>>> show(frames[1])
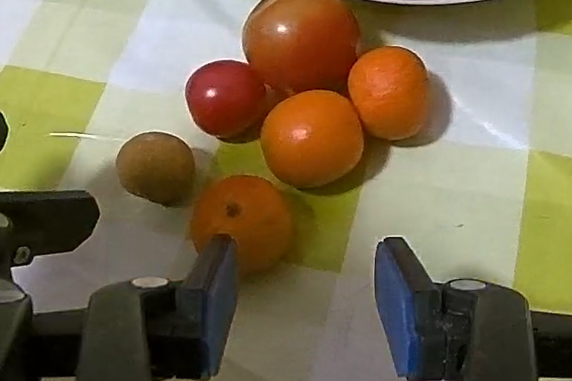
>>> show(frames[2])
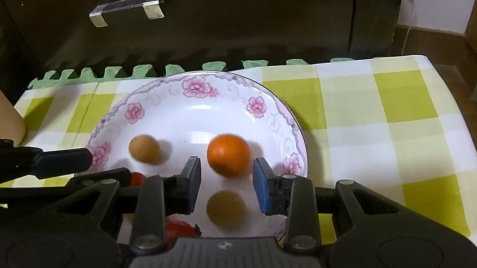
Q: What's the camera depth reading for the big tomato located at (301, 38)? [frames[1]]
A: 0.228 meters.
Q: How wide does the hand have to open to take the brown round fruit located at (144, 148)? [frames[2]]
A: 0.028 meters.
